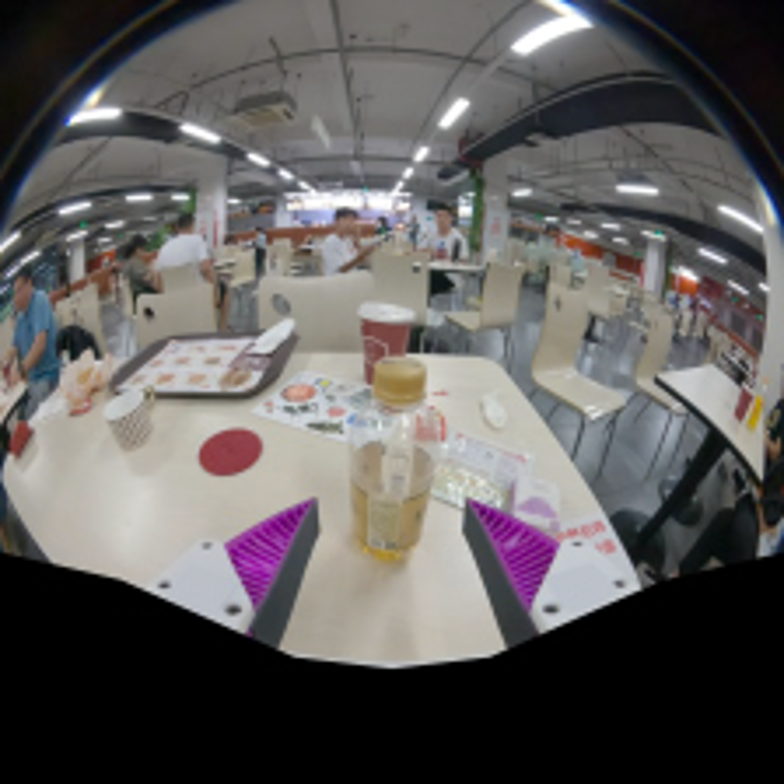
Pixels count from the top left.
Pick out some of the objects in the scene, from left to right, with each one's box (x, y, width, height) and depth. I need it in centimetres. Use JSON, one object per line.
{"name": "beige chair", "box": [133, 284, 84, 66], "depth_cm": 78.4}
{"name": "beige chair", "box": [161, 266, 45, 28], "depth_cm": 176.9}
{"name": "red round coaster", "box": [200, 430, 62, 46], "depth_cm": 34.5}
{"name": "beige chair", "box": [231, 252, 25, 60], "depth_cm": 316.7}
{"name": "white crumpled tissue", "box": [248, 318, 46, 39], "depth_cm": 61.2}
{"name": "beige chair", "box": [259, 273, 115, 81], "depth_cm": 85.4}
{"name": "plastic bottle", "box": [350, 357, 94, 203], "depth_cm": 16.7}
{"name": "red paper cup", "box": [360, 301, 56, 84], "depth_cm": 45.3}
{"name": "beige chair", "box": [371, 252, 73, 102], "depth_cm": 168.6}
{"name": "beige chair", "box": [448, 262, 77, 106], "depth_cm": 183.7}
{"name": "beige chair", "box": [532, 284, 94, 188], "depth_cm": 134.4}
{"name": "beige chair", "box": [550, 262, 24, 25], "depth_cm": 403.3}
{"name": "beige chair", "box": [584, 259, 28, 84], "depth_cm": 287.9}

